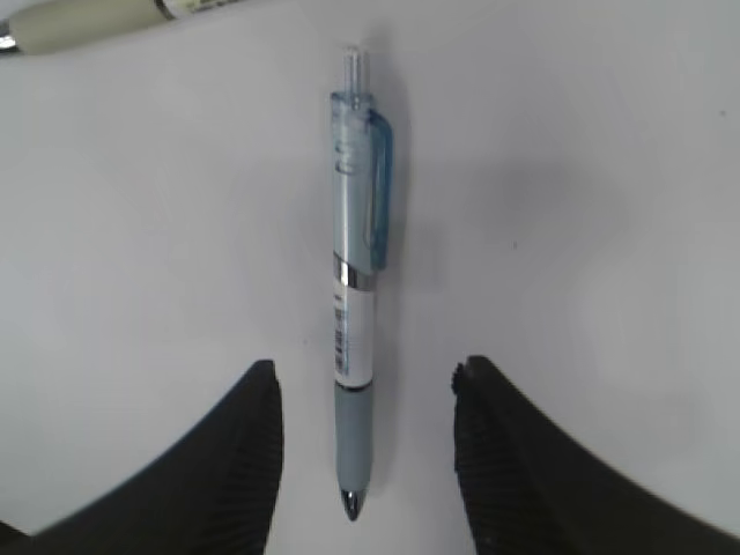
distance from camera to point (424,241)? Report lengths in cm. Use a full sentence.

The estimated depth of point (424,241) from the camera is 16.2cm.

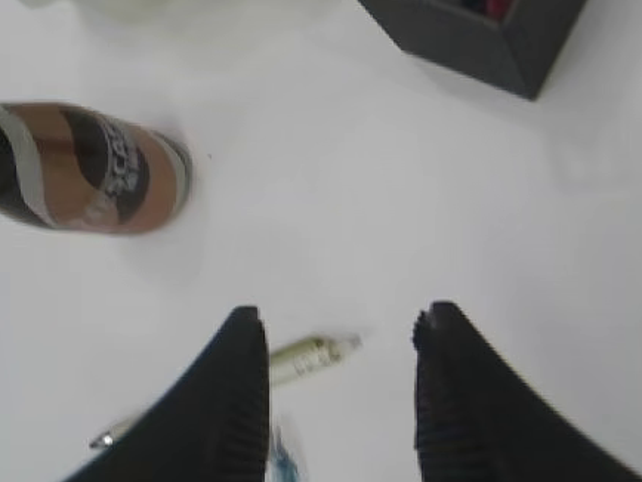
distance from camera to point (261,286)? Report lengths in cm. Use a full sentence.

The estimated depth of point (261,286) from the camera is 36.2cm.

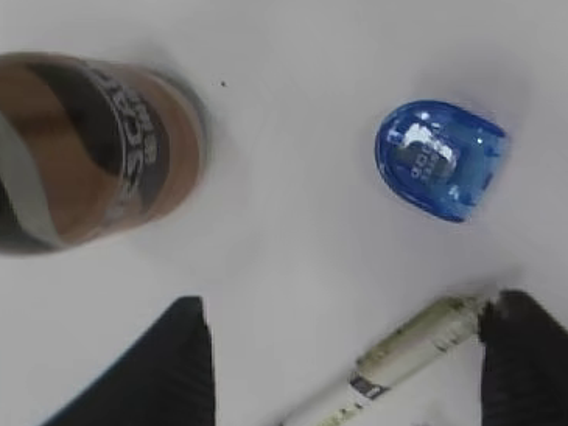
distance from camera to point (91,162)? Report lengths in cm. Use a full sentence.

The estimated depth of point (91,162) from the camera is 20.9cm.

